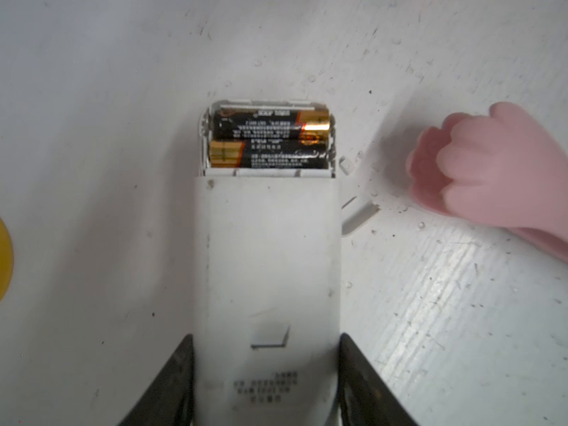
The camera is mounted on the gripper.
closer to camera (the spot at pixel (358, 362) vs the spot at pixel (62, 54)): The spot at pixel (358, 362).
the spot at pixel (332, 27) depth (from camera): 5.4 in.
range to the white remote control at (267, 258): 3.2 in.
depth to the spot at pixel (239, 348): 3.2 in.
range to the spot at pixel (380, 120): 5.3 in.
